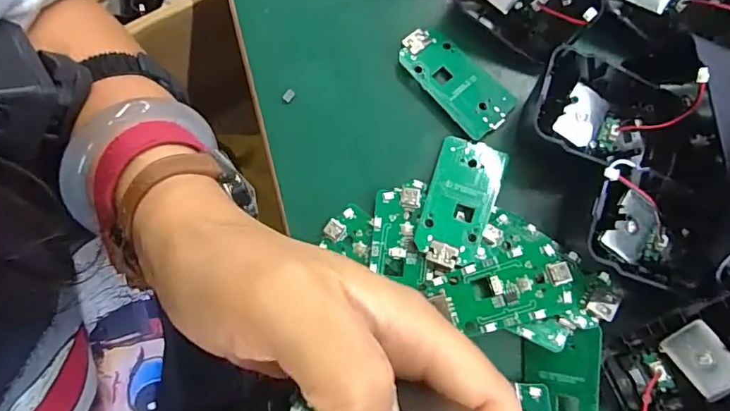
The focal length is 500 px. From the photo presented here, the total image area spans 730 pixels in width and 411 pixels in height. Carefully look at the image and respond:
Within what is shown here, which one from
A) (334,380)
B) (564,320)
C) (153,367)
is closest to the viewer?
(334,380)

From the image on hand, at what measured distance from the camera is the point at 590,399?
21.3cm

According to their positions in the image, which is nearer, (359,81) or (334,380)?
(334,380)

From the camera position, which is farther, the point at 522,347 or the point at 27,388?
the point at 522,347

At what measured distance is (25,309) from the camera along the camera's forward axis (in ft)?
0.588

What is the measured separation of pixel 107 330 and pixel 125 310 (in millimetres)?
13

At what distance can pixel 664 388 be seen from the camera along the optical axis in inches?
8.46

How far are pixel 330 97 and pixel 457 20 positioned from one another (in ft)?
0.253

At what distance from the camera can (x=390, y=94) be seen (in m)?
0.250

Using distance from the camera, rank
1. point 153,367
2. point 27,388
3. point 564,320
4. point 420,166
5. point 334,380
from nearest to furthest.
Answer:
point 334,380 → point 27,388 → point 564,320 → point 420,166 → point 153,367

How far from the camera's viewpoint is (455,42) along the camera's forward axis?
0.825 ft

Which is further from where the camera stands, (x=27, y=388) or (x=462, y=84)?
(x=462, y=84)

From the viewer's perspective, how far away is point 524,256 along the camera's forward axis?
0.719ft

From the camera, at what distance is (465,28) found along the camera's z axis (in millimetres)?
252

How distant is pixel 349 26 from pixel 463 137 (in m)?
0.085

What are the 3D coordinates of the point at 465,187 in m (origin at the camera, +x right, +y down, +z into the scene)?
(0.048, -0.009, 0.235)

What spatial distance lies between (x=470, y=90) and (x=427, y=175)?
0.158 ft

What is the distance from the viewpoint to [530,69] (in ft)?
0.825

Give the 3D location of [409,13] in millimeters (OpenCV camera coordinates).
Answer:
(24, -100, 254)

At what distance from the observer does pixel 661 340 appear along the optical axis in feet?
0.707

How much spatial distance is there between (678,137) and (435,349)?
162 millimetres

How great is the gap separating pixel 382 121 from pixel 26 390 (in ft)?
0.600

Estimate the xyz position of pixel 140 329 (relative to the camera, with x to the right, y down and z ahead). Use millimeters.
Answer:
(-122, 67, 275)
